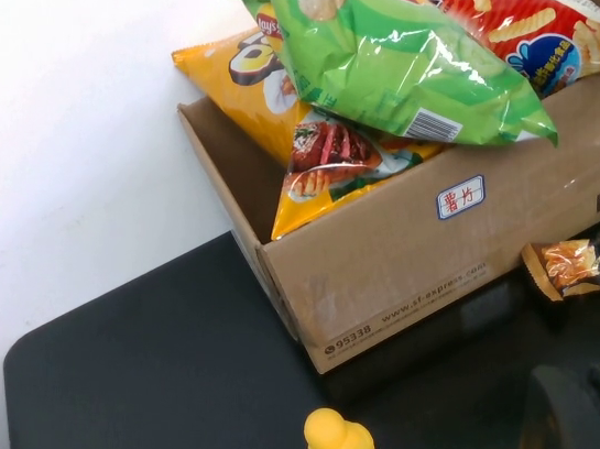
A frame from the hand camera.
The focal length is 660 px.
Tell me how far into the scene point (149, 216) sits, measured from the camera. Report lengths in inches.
It's roughly 24.9 inches from the lens.
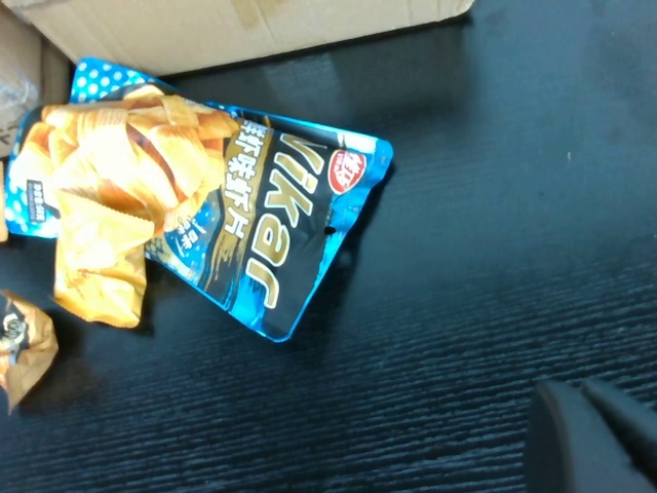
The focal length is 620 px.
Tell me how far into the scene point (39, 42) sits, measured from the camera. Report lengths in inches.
It's roughly 17.4 inches from the lens.
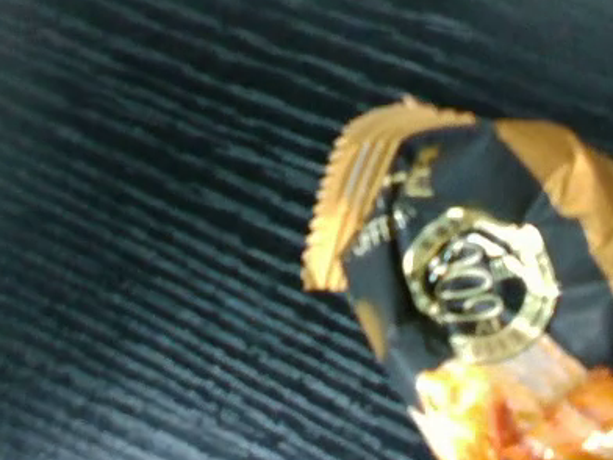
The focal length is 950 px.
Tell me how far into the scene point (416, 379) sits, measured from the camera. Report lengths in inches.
It's roughly 5.1 inches from the lens.
